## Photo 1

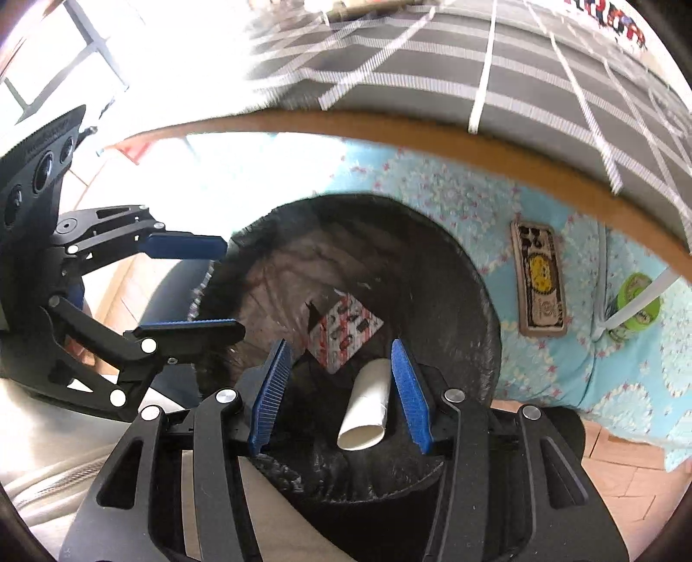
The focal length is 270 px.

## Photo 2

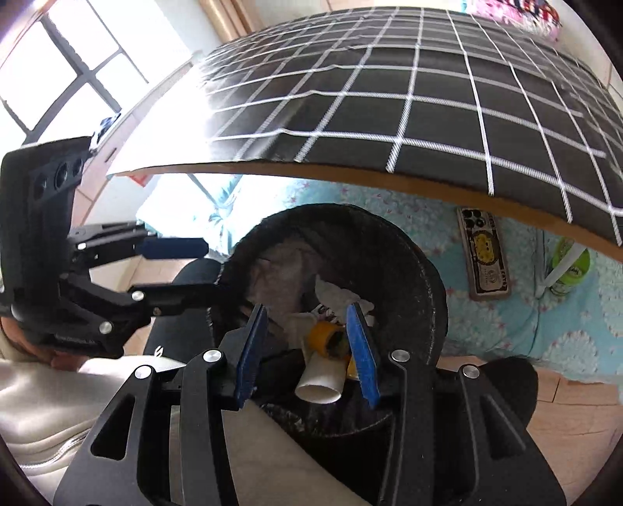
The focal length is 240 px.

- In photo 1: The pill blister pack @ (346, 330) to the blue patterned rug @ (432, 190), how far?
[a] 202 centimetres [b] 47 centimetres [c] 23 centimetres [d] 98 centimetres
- [c]
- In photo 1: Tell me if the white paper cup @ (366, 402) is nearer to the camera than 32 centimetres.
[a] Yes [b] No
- [a]
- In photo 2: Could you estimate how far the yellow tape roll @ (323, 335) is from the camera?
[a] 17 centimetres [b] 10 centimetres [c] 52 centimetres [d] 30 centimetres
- [d]
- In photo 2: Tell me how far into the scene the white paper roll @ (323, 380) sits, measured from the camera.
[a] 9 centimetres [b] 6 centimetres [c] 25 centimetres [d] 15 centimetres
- [c]
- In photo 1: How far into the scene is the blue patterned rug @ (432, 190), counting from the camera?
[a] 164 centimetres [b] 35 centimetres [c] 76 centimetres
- [b]
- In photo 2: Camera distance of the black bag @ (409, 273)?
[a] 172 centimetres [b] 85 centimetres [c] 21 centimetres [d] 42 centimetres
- [c]
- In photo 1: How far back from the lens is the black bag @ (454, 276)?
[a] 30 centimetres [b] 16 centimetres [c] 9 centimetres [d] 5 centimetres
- [b]
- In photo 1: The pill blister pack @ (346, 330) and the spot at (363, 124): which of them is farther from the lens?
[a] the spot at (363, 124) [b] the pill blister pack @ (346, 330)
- [b]
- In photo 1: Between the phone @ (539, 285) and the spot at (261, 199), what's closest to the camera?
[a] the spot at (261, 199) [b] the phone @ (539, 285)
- [b]
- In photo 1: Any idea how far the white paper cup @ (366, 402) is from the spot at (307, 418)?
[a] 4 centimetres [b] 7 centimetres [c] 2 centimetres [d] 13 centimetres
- [b]
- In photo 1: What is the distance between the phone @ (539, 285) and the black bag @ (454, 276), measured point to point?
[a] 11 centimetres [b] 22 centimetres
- [b]
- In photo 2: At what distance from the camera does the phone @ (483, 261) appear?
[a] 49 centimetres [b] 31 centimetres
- [b]
